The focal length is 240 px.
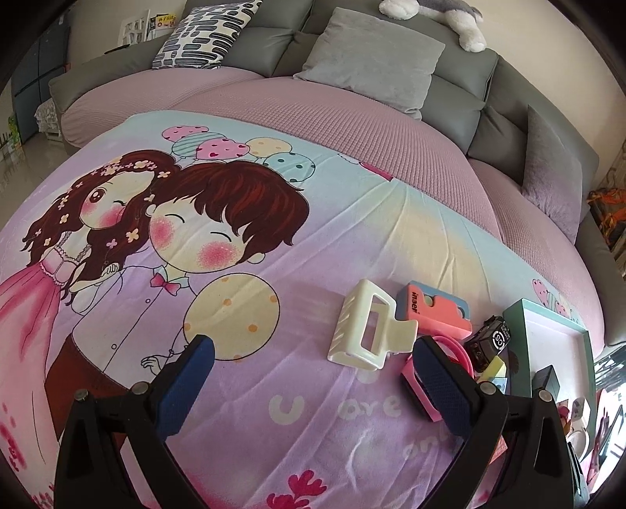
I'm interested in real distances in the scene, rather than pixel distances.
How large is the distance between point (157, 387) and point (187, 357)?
0.02 m

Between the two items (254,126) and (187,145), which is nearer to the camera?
(187,145)

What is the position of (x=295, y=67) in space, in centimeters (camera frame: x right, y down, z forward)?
(-6.1, -75.6, 66.1)

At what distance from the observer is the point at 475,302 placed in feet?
0.67

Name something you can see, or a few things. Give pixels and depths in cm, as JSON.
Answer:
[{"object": "cartoon-print blanket", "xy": [273, 243], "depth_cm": 18.6}]

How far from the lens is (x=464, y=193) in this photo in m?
0.36

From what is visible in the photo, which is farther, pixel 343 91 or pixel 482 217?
pixel 343 91

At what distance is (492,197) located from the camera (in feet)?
1.58

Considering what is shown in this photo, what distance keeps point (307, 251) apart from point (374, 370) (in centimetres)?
10.2

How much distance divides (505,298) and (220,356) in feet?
1.00

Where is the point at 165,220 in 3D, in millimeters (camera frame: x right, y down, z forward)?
(-124, -41, 173)

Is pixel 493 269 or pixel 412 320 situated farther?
pixel 493 269

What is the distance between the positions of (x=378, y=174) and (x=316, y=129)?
145 millimetres

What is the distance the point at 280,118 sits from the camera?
356mm

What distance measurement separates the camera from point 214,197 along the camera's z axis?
19.8cm

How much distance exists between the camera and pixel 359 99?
0.52 m

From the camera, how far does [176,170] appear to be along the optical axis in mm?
206

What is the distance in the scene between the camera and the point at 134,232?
0.531ft
